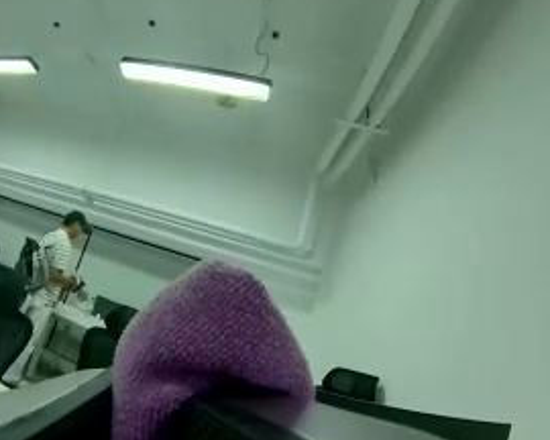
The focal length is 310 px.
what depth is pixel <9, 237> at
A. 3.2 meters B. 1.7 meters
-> A. 3.2 meters
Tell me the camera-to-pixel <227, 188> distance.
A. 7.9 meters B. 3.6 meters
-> B. 3.6 meters
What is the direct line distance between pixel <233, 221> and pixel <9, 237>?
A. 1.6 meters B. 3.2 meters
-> B. 3.2 meters
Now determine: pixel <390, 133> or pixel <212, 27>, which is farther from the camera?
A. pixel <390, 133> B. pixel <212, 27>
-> A. pixel <390, 133>
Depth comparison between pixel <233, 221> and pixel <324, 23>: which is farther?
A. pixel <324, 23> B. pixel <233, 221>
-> B. pixel <233, 221>
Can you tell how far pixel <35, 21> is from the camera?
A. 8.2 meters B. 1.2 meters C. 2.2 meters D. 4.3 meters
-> C. 2.2 meters
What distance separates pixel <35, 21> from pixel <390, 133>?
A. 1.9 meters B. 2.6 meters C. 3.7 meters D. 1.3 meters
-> C. 3.7 meters
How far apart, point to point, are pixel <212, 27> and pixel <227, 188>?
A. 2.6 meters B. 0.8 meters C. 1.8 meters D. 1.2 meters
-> C. 1.8 meters
